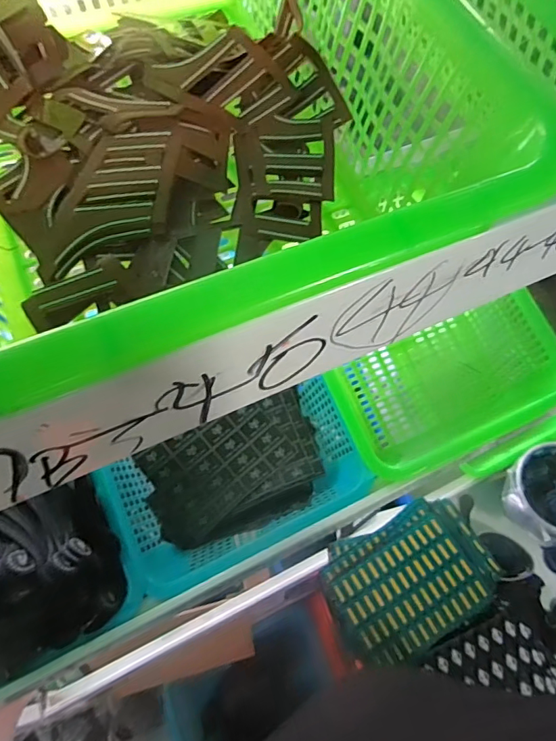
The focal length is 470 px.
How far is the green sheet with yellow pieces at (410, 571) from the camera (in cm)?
69.8
